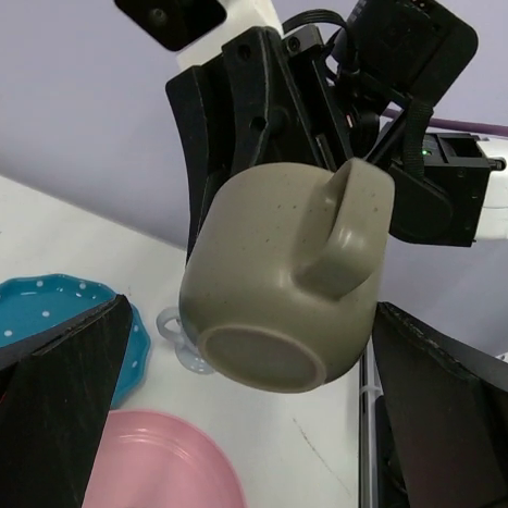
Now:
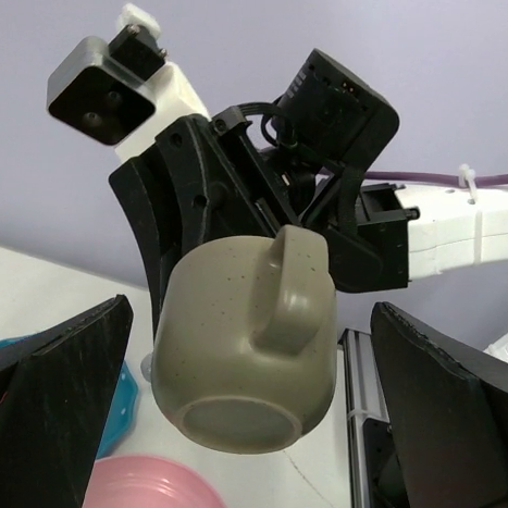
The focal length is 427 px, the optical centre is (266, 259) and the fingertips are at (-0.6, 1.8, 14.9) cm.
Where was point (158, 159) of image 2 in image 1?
[221, 72]
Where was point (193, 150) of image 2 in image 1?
[260, 66]
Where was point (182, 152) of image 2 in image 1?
[248, 67]
